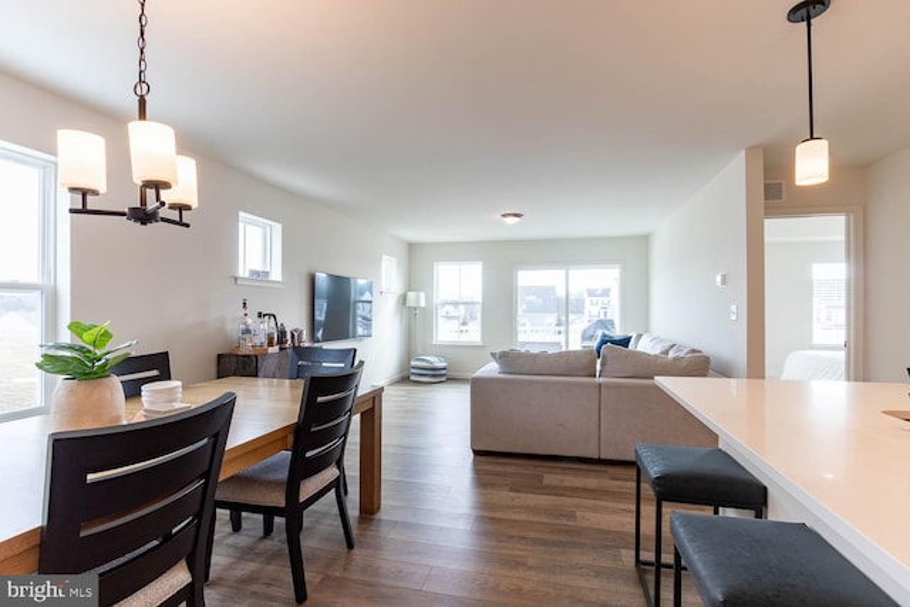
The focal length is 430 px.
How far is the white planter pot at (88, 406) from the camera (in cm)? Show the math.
Edge pixels: (53, 402), (125, 402)
Real size ≈ 24.9 cm
Size in pixels = 125 - 53 = 72 px
Depth = focal length × real size / size in pixels = 430 × 24.9 / 72 = 148.7 cm
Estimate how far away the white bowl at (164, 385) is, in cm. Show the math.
Edge pixels: (141, 387), (182, 385)
Real size ≈ 17.0 cm
Size in pixels = √((182 - 141)² + (387 - 385)²) = 41 px
Depth = focal length × real size / size in pixels = 430 × 17.0 / 41 = 178.3 cm
